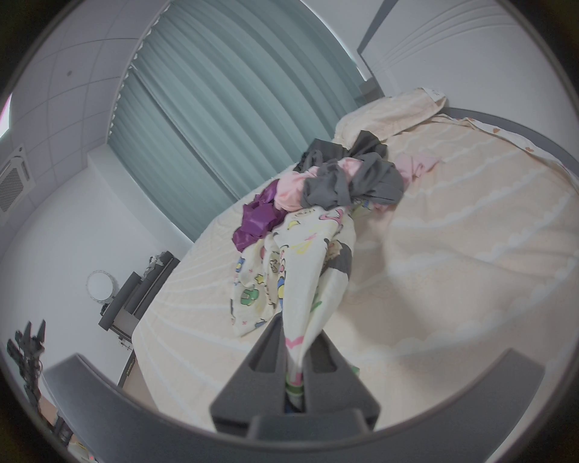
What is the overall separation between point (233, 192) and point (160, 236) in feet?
5.508

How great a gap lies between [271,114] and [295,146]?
0.363m

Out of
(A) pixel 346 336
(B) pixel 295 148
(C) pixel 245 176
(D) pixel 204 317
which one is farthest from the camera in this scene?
(C) pixel 245 176

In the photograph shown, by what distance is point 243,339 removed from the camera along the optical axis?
0.734 ft

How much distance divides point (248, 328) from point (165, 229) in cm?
295.8

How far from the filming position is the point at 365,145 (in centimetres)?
37.4

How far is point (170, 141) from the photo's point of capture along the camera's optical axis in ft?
4.738

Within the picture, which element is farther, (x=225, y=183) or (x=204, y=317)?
(x=225, y=183)

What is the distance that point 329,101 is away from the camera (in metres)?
1.082

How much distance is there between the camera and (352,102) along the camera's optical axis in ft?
3.458

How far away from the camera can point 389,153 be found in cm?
36.3

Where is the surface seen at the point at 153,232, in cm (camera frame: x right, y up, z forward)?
(-227.8, -0.7, 212.4)

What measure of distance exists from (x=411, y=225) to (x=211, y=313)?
44.7 cm

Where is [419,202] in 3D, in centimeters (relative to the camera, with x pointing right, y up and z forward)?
(21.4, 4.9, 20.8)

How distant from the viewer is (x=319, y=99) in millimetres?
1059

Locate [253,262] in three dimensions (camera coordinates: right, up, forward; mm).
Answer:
(-69, -58, 294)

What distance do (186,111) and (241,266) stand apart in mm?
1892

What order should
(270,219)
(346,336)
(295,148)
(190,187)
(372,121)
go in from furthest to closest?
1. (190,187)
2. (295,148)
3. (372,121)
4. (270,219)
5. (346,336)

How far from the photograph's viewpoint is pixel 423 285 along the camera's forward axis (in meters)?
0.131

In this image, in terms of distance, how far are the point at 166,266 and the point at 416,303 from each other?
9.916 feet

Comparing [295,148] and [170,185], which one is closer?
[295,148]

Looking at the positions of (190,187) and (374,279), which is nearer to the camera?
(374,279)

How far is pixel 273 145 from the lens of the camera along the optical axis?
1.349 m
